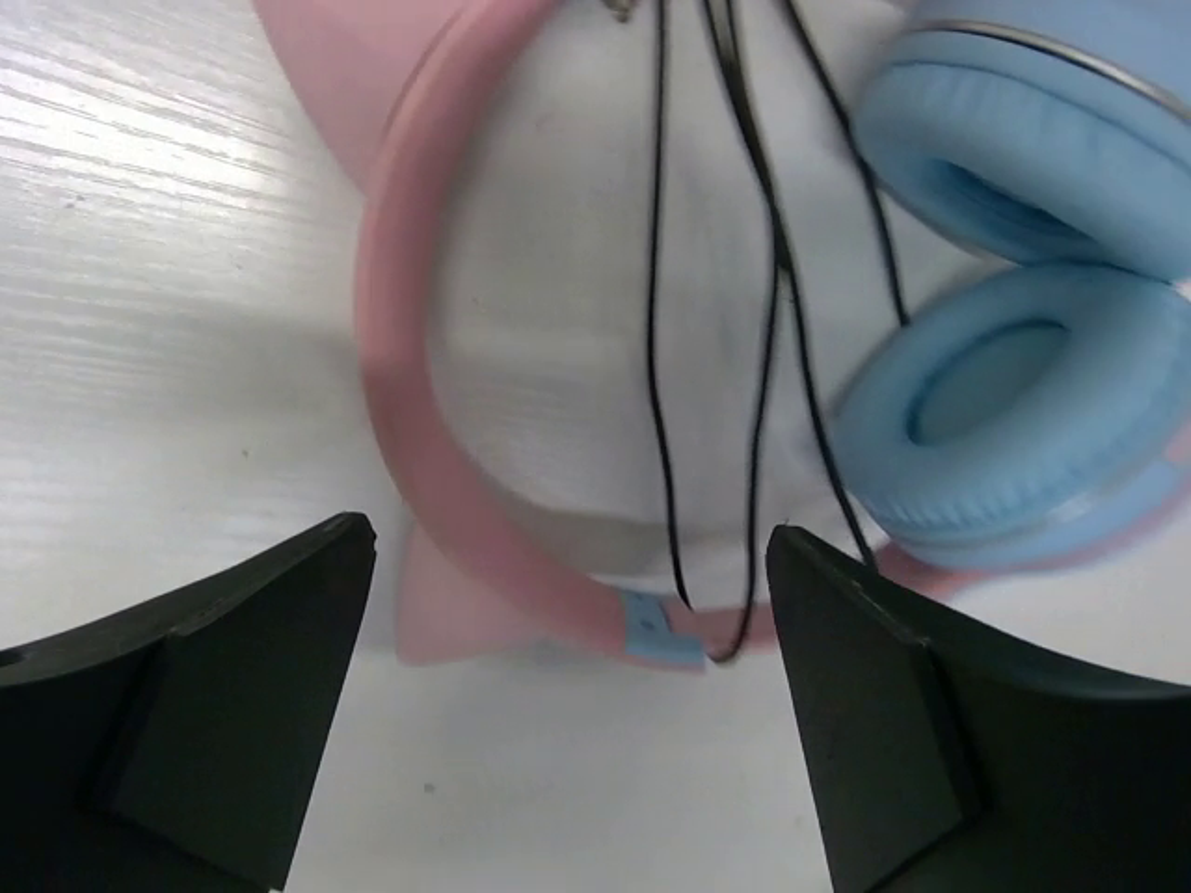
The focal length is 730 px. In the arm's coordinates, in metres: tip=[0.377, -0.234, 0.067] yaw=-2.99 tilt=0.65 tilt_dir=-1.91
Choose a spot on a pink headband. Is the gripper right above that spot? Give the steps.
Pink headband: pixel (518, 599)
Spot straight below the gripper: (511, 461)
Gap right in the picture ≈ -0.004 m
Gap up in the picture ≈ -0.029 m
Picture right, in the arm's axes = (cos(yaw), sin(yaw)) = (cos(-2.99), sin(-2.99)) = (-0.989, -0.151)
Picture up, in the arm's axes = (-sin(yaw), cos(yaw)) = (0.151, -0.989)
Move = gap right × picture right + gap up × picture up = -0.004 × (-0.989, -0.151) + (-0.029) × (0.151, -0.989) = (0.000, 0.029) m
Goal = tip + move = (0.377, -0.234) + (0.000, 0.029) = (0.377, -0.205) m
Length of the move = √(0.000² + 0.029²) = 0.029 m
Lined up (within 0.02 m)? 0.029 ≥ 0.02, so no
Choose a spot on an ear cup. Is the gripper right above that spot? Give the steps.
Ear cup: pixel (1035, 389)
Spot straight below the gripper: (511, 461)
Gap right in the picture ≈ 0.104 m
Gap up in the picture ≈ 0.027 m
Picture right, in the arm's axes = (cos(yaw), sin(yaw)) = (cos(-2.99), sin(-2.99)) = (-0.989, -0.151)
Picture up, in the arm's axes = (-sin(yaw), cos(yaw)) = (0.151, -0.989)
Move = gap right × picture right + gap up × picture up = 0.104 × (-0.989, -0.151) + 0.027 × (0.151, -0.989) = (-0.099, -0.042) m
Goal = tip + move = (0.377, -0.234) + (-0.099, -0.042) = (0.278, -0.276) m
Length of the move = √((-0.099)² + (-0.042)²) = 0.108 m
Lined up (within 0.02 m)? 0.108 ≥ 0.02, so no
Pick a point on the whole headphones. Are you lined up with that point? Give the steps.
Whole headphones: pixel (1011, 438)
Spot straight below the gripper: (511, 461)
Gap right in the picture ≈ 0.097 m
Gap up in the picture ≈ 0.017 m
Picture right, in the arm's axes = (cos(yaw), sin(yaw)) = (cos(-2.99), sin(-2.99)) = (-0.989, -0.151)
Picture up, in the arm's axes = (-sin(yaw), cos(yaw)) = (0.151, -0.989)
Move = gap right × picture right + gap up × picture up = 0.097 × (-0.989, -0.151) + 0.017 × (0.151, -0.989) = (-0.093, -0.031) m
Goal = tip + move = (0.377, -0.234) + (-0.093, -0.031) = (0.284, -0.265) m
Length of the move = √((-0.093)² + (-0.031)²) = 0.098 m
Lined up (within 0.02 m)? 0.098 ≥ 0.02, so no
